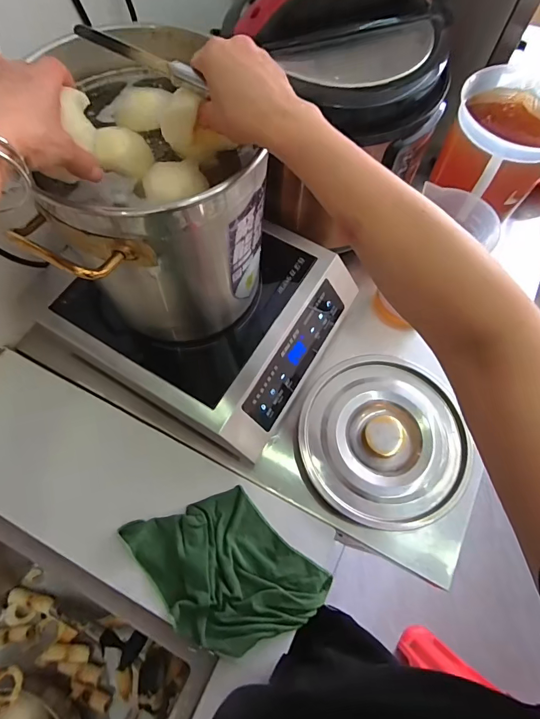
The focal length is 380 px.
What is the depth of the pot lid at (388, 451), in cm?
59.8
